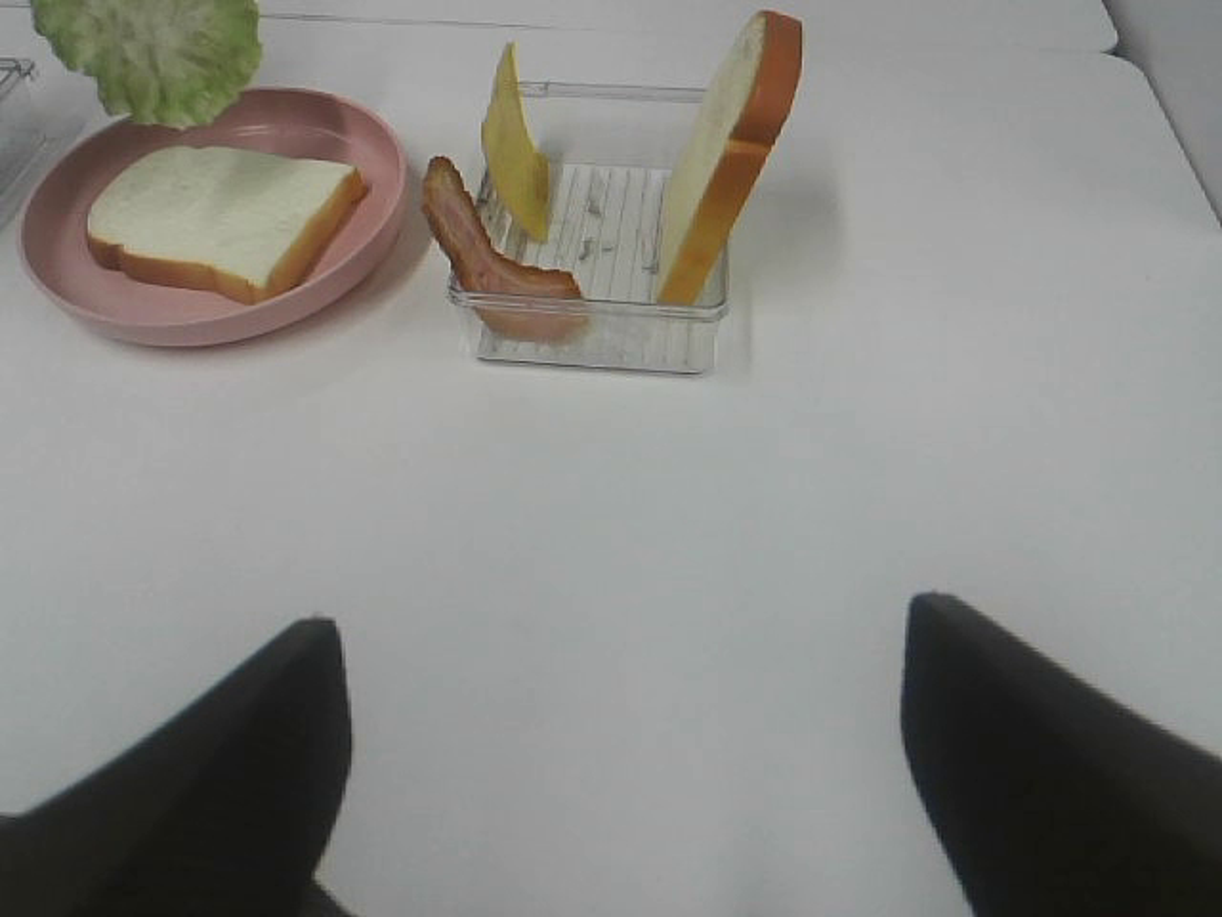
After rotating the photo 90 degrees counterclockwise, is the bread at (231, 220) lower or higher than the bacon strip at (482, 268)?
lower
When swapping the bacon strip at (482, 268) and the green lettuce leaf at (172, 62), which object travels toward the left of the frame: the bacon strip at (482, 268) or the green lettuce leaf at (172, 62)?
the bacon strip
